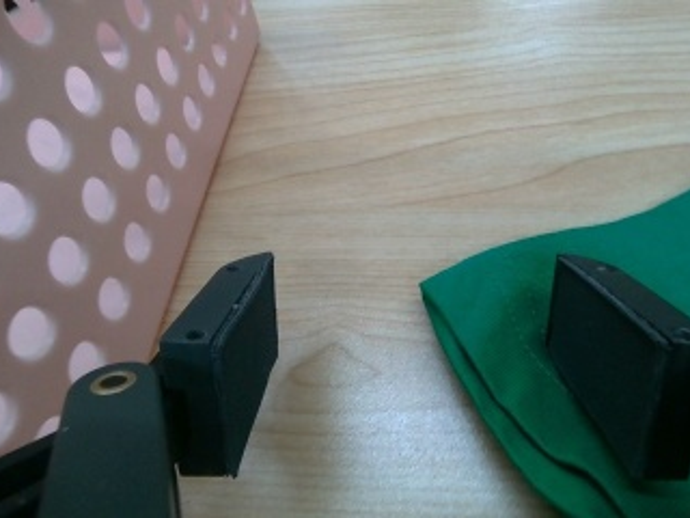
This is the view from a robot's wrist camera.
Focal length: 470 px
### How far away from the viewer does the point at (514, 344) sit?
Maybe 9.3 cm.

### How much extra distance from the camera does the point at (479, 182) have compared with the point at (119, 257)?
Close to 2.5 cm.

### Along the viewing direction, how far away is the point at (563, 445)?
Somewhere near 8.0 cm.

